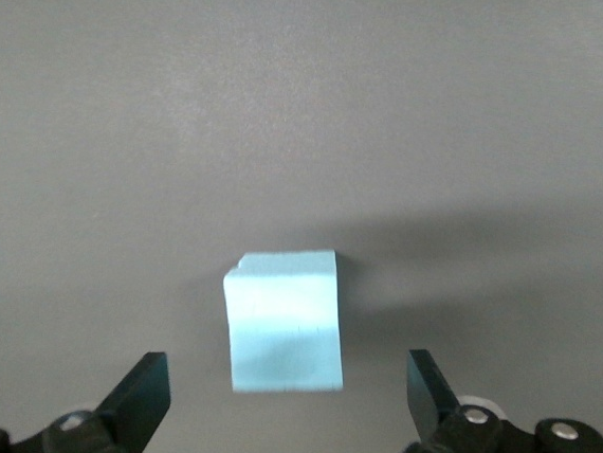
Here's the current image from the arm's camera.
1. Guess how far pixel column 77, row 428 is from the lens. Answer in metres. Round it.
About 0.10 m from the camera.
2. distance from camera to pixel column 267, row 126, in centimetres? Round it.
It's about 25 cm away.
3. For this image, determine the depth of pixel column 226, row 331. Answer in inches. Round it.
11 in or so.
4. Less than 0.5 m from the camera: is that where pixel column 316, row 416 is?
Yes
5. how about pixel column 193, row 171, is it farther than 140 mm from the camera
Yes
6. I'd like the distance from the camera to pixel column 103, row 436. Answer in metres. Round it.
It's about 0.10 m away.
